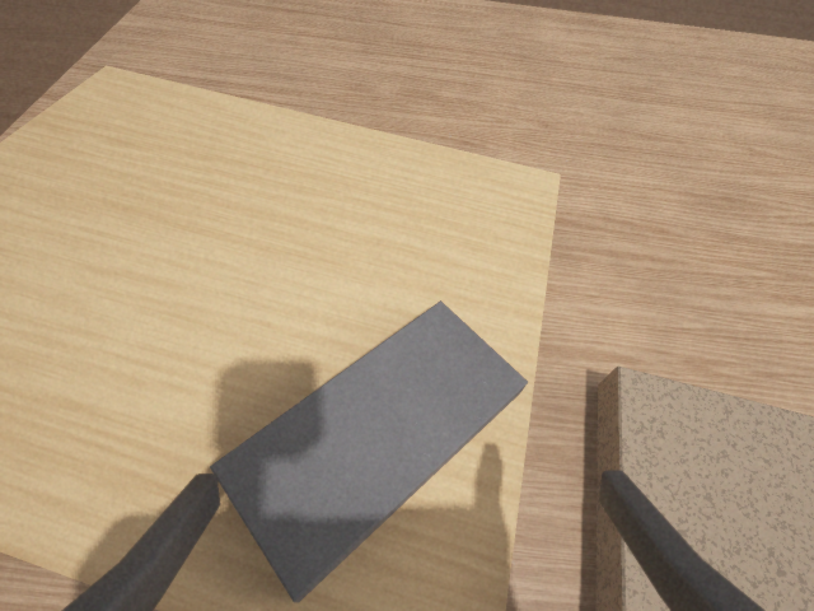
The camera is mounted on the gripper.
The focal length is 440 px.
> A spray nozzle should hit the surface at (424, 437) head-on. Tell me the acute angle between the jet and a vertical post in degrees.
0°
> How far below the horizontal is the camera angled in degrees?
55°
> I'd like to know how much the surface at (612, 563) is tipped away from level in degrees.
90°
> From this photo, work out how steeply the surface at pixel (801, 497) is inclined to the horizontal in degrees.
0°
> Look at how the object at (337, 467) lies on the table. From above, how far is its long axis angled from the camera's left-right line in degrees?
42°
